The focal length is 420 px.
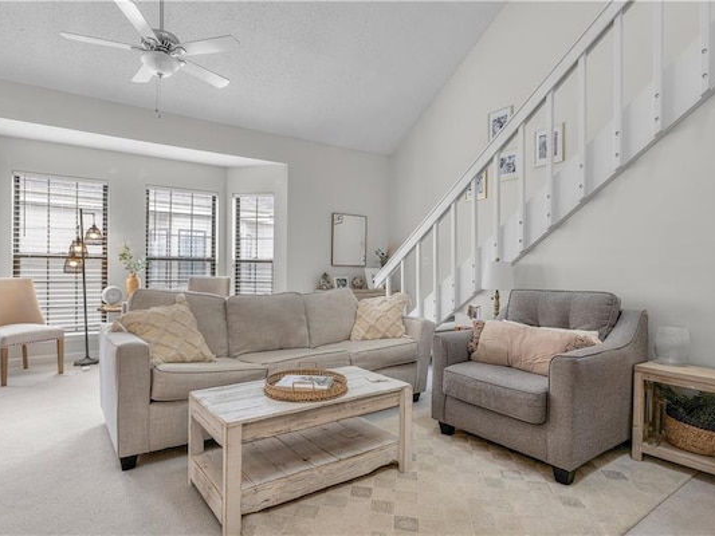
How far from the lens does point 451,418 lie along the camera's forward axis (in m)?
2.80

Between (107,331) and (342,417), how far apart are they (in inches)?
67.1

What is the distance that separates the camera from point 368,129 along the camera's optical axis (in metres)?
5.93

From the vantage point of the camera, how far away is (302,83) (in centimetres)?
487

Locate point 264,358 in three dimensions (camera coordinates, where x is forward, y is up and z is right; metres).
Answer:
(2.94, -0.64, -0.65)

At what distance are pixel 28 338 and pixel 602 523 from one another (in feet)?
14.9

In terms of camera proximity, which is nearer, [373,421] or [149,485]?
[149,485]

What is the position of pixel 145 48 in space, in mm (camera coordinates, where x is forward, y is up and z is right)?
(2668, 1420, -1374)

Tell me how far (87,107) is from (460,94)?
169 inches

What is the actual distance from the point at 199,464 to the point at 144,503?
30 centimetres

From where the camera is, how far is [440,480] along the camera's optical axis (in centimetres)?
225

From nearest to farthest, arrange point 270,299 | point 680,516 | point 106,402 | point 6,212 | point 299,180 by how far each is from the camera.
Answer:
point 680,516, point 106,402, point 270,299, point 6,212, point 299,180

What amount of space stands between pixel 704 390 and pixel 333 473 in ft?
6.68

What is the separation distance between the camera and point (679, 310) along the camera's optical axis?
112 inches

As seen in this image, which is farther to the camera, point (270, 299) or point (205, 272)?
point (205, 272)

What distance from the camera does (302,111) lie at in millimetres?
5272

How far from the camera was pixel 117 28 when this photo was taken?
361 cm

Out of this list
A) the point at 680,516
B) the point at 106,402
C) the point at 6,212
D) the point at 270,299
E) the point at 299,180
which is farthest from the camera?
the point at 299,180

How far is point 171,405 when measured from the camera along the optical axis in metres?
2.37

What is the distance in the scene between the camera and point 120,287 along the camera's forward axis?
16.6ft

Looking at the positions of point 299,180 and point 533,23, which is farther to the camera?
point 299,180

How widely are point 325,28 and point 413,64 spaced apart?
4.32 ft

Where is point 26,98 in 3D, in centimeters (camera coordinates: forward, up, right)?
(392, 164, -320)
